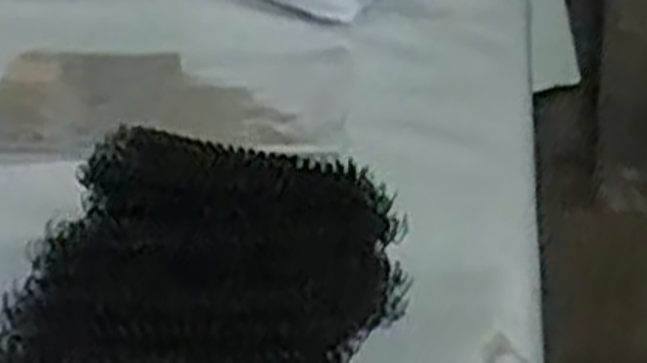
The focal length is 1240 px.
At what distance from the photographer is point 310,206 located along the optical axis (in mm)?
603

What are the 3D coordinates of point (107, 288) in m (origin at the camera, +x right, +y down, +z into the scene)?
(-0.104, 0.051, 0.603)

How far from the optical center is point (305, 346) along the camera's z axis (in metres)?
0.561

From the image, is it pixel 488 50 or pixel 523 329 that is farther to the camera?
pixel 488 50

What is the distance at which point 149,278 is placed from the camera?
23.63 inches

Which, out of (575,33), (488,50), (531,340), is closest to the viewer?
(531,340)

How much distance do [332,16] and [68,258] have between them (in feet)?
1.539

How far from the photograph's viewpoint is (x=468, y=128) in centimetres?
86.5

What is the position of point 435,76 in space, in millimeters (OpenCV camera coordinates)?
(87, -81, 951)

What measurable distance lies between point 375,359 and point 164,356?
0.112 meters

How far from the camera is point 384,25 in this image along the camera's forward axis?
1037mm

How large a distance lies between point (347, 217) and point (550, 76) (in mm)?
1374

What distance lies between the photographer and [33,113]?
91.0 centimetres

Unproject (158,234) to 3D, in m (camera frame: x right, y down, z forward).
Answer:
(-0.083, 0.026, 0.626)

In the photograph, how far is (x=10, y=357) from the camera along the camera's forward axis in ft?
1.815

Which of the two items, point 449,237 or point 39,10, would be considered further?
point 39,10

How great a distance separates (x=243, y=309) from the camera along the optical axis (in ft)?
1.853

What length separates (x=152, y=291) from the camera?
59.2 cm

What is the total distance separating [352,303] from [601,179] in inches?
53.26

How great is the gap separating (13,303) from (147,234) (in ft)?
0.239

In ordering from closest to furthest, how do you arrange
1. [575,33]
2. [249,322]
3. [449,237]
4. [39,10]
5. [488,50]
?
[249,322], [449,237], [488,50], [39,10], [575,33]

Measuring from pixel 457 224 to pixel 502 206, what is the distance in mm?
39

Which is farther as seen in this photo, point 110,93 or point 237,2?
point 237,2
